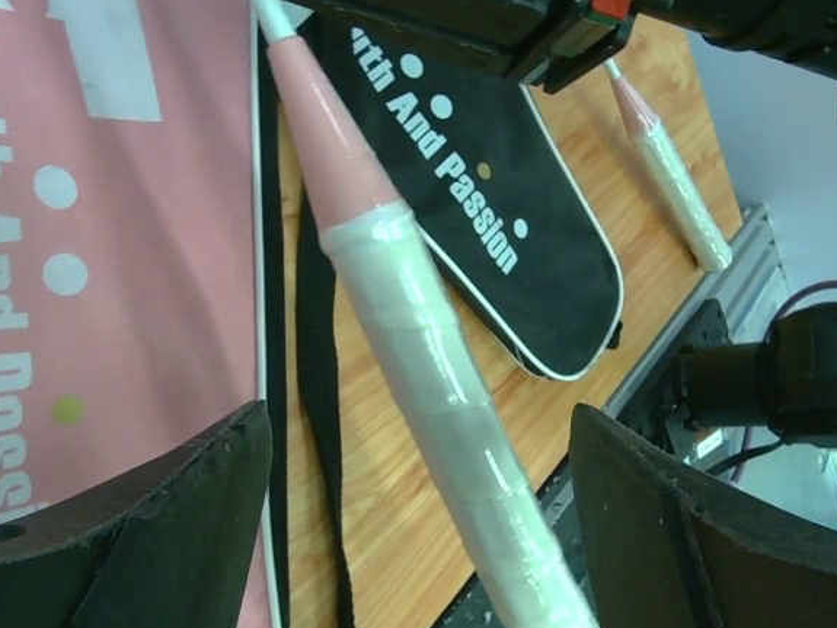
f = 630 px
distance camera the pink bag at (29, 335) around 17.1 centimetres
What distance lies between the white tube at (373, 246) and the tips of the gripper? around 4.1 centimetres
Give me the side offset to the pink bag at (29, 335), measured from the fingertips. 10.7 centimetres to the left
